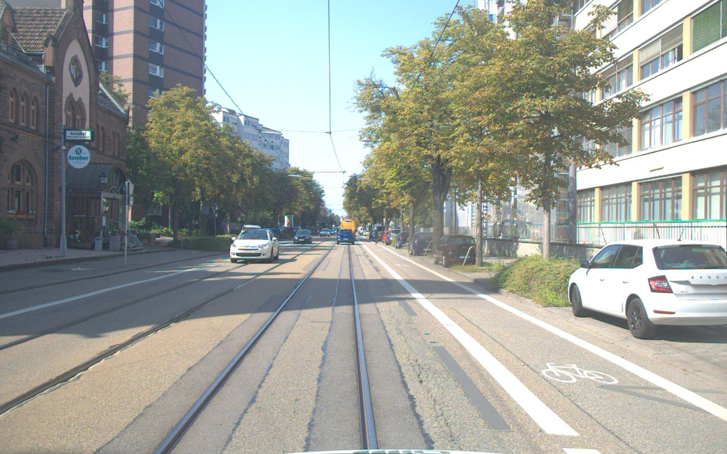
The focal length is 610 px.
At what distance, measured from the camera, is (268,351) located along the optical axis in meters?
7.71

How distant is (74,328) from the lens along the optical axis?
9.33 metres

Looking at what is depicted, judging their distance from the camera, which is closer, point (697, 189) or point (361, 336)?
point (361, 336)

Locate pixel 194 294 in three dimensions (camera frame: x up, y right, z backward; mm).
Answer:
(-1576, -4072, -14221)

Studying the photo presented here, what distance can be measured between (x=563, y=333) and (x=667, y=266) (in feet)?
5.99

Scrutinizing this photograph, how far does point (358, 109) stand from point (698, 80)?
58.1ft

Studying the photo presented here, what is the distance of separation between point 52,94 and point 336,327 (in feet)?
87.3

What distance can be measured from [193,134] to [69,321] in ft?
107

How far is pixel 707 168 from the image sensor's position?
31.3 m

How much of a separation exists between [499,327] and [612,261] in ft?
8.07

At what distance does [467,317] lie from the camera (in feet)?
36.5

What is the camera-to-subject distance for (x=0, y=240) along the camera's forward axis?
1026 inches

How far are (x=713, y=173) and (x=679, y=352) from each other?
26.8 meters

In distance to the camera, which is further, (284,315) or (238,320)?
(284,315)

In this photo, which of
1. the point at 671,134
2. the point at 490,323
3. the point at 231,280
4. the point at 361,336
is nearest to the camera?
the point at 361,336

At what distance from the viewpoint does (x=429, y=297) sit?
14.3 meters

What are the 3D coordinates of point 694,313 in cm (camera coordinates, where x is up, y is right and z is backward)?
(-125, 472, -889)

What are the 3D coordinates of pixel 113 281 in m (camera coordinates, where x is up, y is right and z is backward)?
(-1.69, -7.84, -18.71)

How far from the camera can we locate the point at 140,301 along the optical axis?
1273 centimetres

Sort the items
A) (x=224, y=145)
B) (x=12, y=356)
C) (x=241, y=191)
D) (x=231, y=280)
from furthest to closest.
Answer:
(x=241, y=191) > (x=224, y=145) > (x=231, y=280) > (x=12, y=356)

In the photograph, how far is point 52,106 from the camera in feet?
99.0

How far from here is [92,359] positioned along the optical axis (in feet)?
23.4

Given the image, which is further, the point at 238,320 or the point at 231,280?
the point at 231,280
